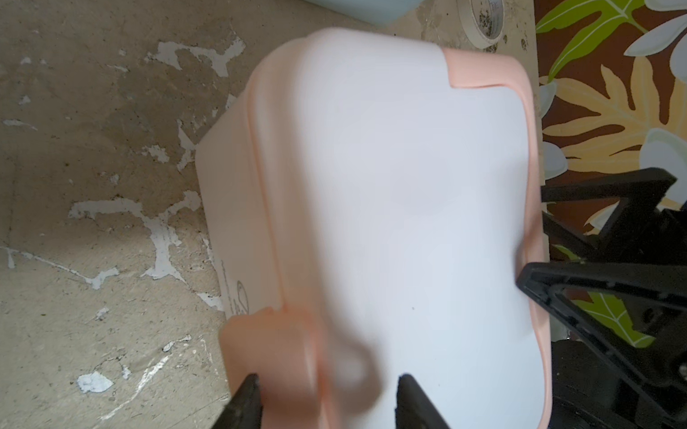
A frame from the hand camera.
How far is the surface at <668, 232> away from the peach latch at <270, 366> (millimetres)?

238

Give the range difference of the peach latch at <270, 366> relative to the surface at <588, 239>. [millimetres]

-121

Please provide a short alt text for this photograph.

A white and peach plastic object with rounded corners rests on a worn surface beside black gripper fingers.

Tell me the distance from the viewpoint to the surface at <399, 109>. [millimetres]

105

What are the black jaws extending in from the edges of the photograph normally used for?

They are normally used for grasping and holding objects.

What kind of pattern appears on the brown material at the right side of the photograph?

Leaves and flowers

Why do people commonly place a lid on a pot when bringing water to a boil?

A lid traps heat and steam, which helps the water boil sooner.

